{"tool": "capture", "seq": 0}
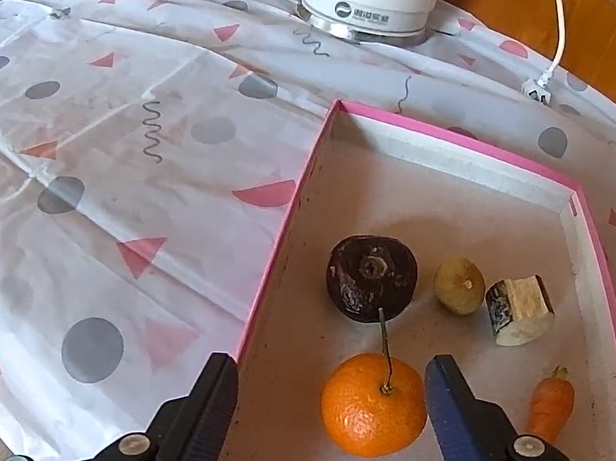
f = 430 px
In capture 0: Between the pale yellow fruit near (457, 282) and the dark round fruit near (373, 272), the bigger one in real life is the dark round fruit.
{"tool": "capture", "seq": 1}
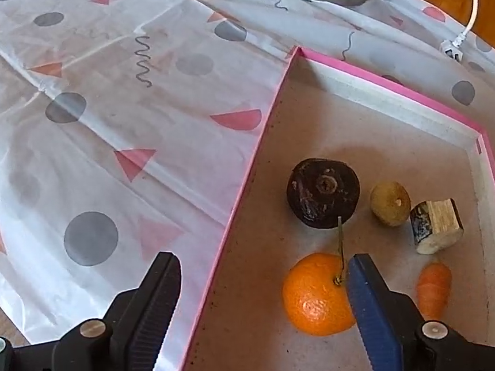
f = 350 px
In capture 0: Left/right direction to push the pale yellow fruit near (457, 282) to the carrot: right.
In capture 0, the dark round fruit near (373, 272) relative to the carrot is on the left.
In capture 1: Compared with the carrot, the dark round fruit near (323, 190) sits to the left in the photo.
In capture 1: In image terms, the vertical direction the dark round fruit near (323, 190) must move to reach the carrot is down.
